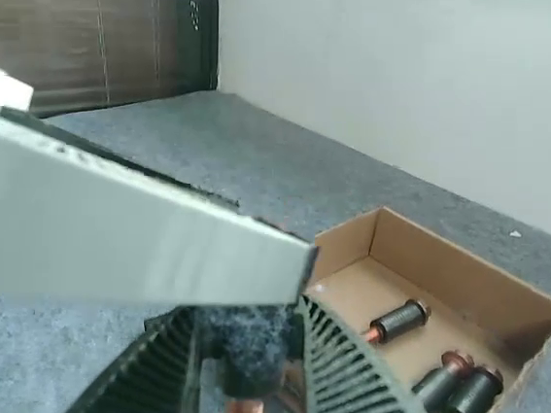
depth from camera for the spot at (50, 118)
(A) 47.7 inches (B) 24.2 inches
(B)
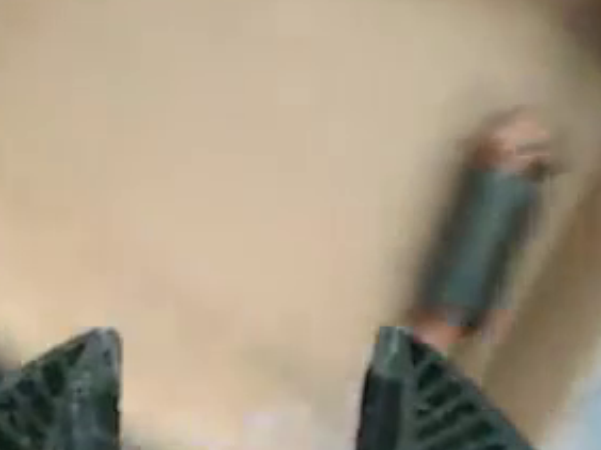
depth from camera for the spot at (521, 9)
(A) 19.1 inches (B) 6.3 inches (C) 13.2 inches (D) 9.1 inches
(D)
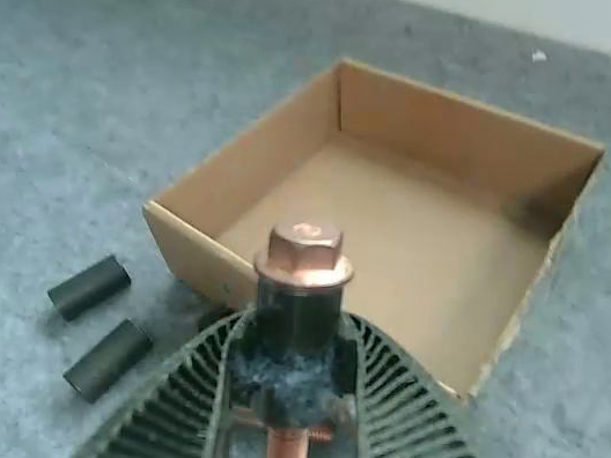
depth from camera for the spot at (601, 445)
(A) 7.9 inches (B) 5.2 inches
(A)
